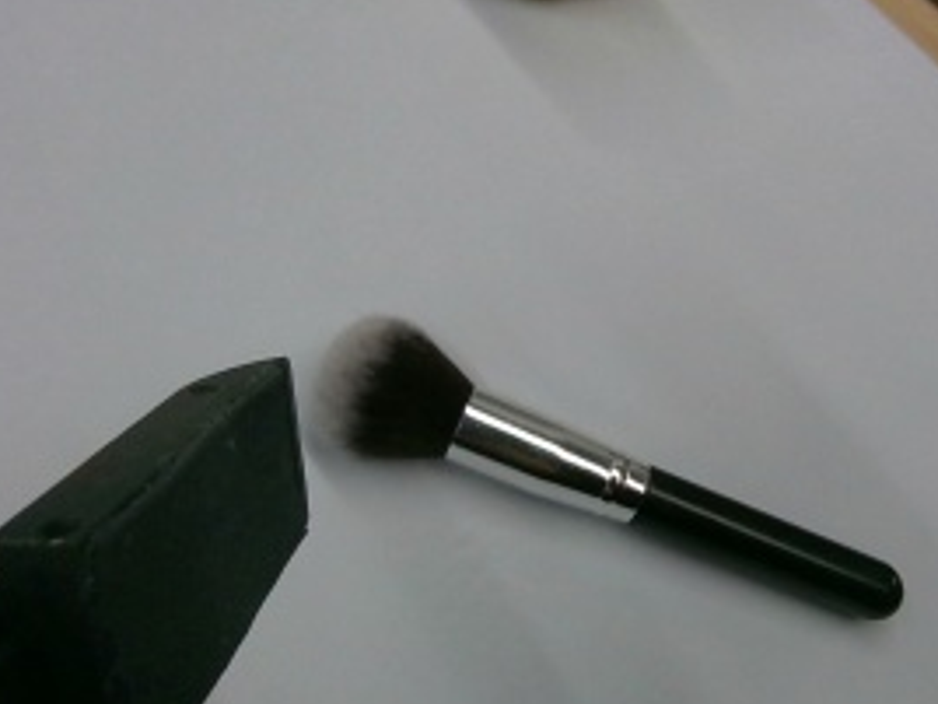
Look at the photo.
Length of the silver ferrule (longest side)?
Around 50 mm.
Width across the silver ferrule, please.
Around 18 mm.
